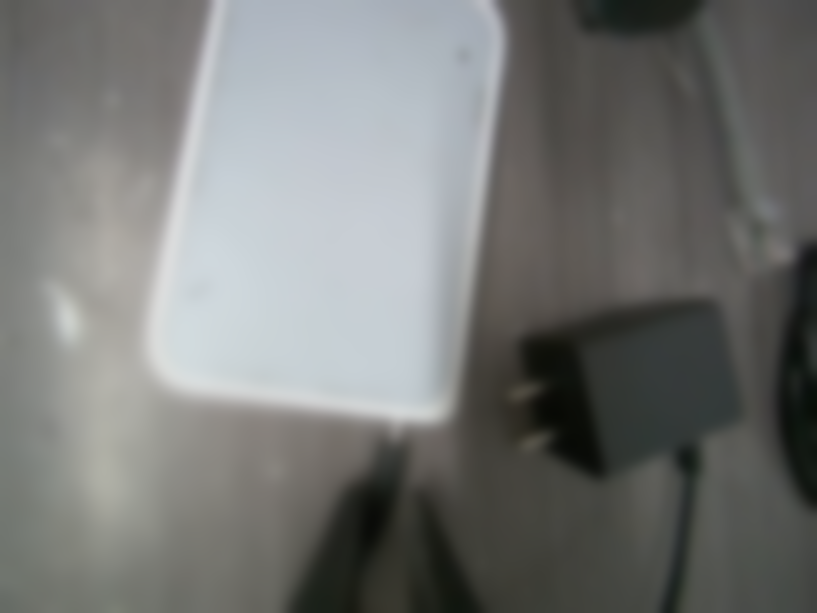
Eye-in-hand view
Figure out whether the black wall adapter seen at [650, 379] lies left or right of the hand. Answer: right
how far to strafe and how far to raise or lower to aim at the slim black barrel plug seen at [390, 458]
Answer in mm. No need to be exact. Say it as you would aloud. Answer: three millimetres right, six millimetres up
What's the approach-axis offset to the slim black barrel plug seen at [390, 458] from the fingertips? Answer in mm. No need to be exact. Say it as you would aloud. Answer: nine millimetres
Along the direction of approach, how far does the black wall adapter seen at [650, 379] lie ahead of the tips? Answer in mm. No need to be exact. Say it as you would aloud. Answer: twelve millimetres
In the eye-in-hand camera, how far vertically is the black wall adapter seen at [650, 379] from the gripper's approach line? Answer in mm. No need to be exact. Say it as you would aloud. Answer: thirty millimetres up
